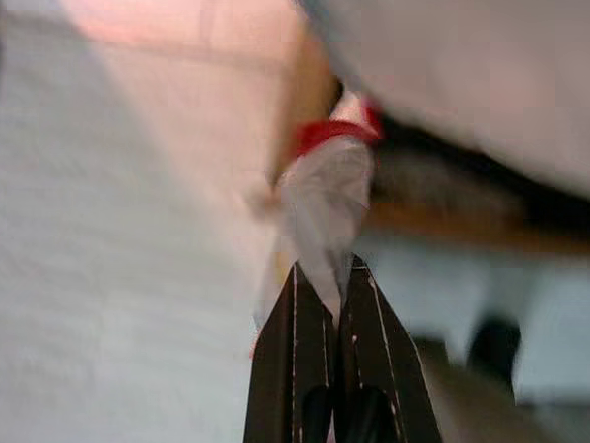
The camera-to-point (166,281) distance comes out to 23.9 in.
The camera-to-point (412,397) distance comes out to 2.5 in.
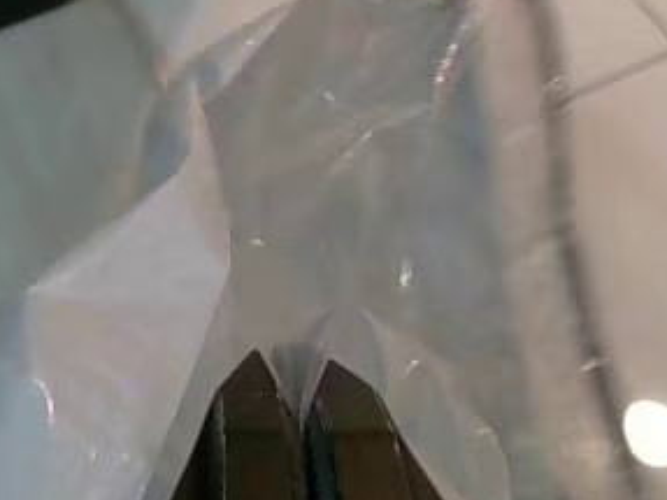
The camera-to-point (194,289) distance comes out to 4.9 in.
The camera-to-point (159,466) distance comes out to 4.5 in.
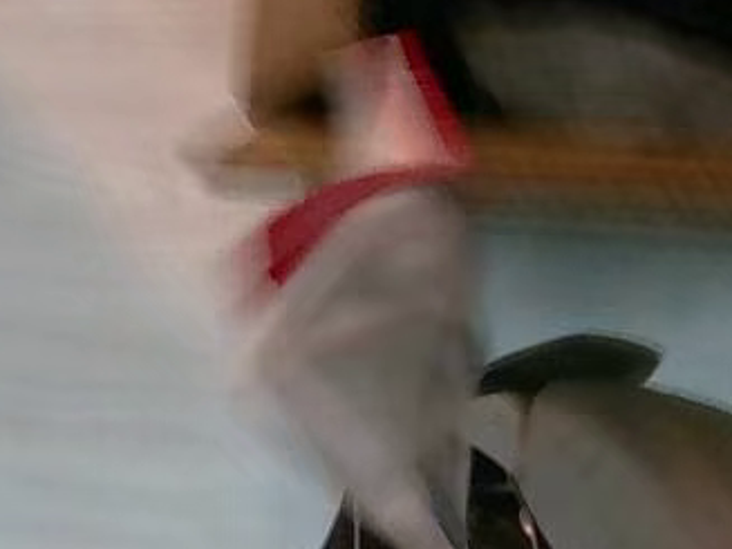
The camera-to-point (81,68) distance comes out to 23.0 in.
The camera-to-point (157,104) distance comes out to 23.0 in.
